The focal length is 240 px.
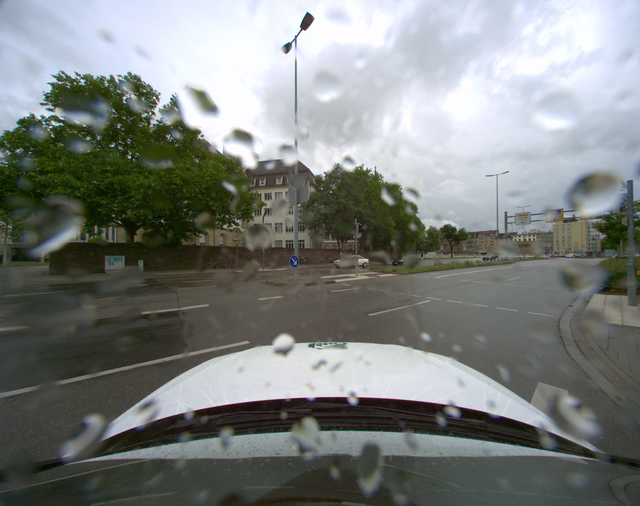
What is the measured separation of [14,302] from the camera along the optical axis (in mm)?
6753

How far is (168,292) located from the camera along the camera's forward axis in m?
8.19

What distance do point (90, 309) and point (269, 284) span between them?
19.1 ft

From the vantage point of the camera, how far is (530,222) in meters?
34.3

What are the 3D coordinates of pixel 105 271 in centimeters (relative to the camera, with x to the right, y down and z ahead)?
(-1682, 151, 1839)

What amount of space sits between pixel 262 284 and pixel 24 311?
21.5 feet

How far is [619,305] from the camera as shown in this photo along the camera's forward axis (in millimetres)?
6646

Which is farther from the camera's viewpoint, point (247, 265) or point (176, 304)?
point (247, 265)

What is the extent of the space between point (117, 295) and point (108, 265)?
1441cm

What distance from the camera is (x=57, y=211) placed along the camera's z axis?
19.6m

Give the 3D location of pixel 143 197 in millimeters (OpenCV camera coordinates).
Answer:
(-12321, -3667, 16338)

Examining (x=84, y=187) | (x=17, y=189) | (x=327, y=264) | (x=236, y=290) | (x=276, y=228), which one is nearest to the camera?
(x=236, y=290)

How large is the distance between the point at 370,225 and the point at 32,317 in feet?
119

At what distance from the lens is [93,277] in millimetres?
15558

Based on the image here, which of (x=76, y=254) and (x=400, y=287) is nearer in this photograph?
(x=400, y=287)

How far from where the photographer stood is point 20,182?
49.5 ft

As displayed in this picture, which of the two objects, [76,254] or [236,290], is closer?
[236,290]

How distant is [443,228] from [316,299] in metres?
80.7

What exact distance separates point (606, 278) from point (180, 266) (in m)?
27.7

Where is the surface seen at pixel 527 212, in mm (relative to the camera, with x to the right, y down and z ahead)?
(29408, -5618, 34646)

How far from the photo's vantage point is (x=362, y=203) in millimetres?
38728

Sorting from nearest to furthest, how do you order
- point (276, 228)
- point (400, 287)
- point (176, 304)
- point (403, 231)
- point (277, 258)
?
point (176, 304)
point (400, 287)
point (277, 258)
point (403, 231)
point (276, 228)

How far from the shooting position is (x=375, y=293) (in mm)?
8823
